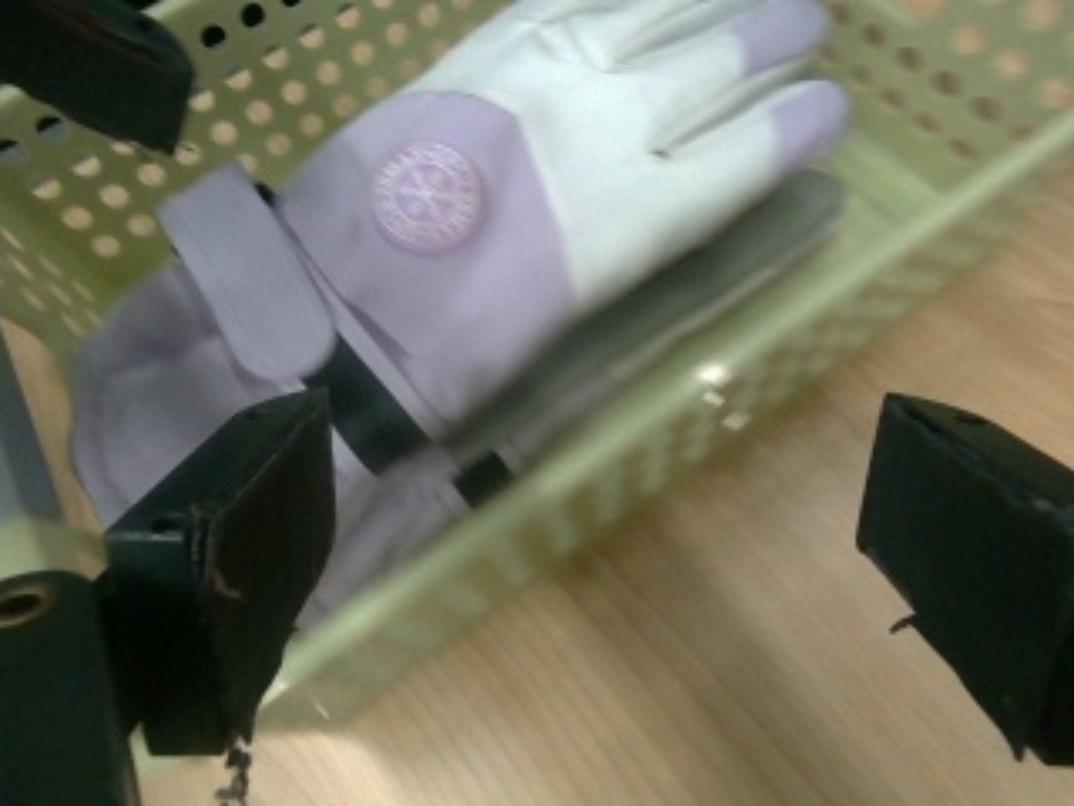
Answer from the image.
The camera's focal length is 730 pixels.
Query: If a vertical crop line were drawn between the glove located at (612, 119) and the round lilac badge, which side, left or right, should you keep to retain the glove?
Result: Right
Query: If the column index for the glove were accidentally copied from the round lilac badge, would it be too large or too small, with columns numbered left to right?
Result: Too small
